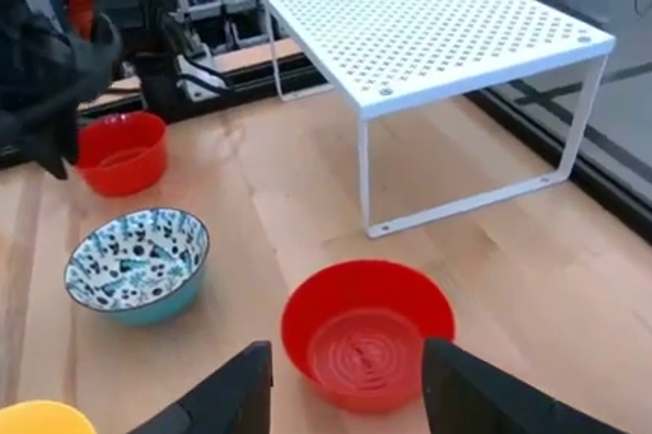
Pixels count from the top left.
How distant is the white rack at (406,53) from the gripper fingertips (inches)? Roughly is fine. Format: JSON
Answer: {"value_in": 15}
